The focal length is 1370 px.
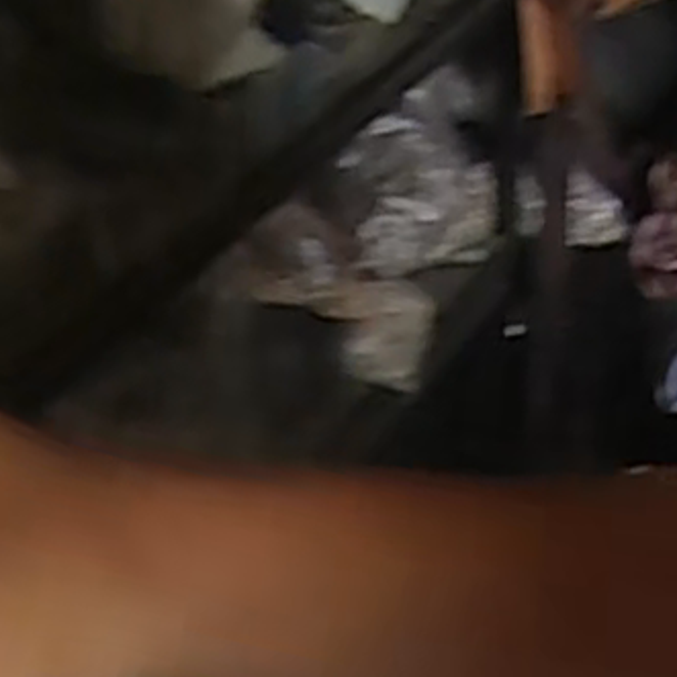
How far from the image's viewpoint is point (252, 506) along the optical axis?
0.226m

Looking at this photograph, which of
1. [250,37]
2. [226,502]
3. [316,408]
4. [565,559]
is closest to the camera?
[226,502]

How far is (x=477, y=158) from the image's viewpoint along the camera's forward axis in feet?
3.731

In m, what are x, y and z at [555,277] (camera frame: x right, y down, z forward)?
(0.212, -0.060, 1.325)

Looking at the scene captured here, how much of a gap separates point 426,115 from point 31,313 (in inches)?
19.86

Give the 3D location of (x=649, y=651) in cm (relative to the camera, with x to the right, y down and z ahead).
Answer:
(6.7, 6.8, 29.4)

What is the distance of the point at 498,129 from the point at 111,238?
54.7cm

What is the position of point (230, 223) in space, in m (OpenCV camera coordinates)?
(-0.064, -0.068, 0.810)

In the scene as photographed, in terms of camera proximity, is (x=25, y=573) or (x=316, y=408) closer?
(x=25, y=573)

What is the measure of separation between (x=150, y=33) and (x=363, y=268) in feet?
1.101

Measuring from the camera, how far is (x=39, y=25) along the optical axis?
690 millimetres

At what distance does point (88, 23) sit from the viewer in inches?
27.59

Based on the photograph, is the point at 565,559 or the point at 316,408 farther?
the point at 316,408

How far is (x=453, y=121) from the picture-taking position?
1.144 meters

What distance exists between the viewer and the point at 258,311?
0.982m

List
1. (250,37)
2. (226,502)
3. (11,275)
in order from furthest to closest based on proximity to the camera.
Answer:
(250,37) > (11,275) > (226,502)

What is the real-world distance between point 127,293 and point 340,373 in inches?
12.55

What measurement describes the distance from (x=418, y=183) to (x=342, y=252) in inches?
3.51

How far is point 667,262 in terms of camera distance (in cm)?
141.7

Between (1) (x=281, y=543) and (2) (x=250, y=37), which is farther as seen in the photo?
(2) (x=250, y=37)

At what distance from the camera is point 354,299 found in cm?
100.8

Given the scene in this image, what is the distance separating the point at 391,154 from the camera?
107.5 centimetres

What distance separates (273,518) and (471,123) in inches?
37.59
